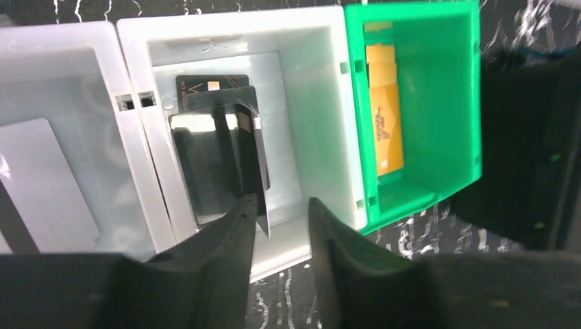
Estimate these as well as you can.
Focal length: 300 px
Scanning the photo from its right edge to its left, does the centre come before or after the green bin near (432, 30)?
after
If I add a logo on one half, which half makes it overlap the black credit card near (190, 83), left or right?
left
If you counted objects on each side of the photo's vertical midline, which side's count, right or left, would leave out the green bin near (432, 30)?
left
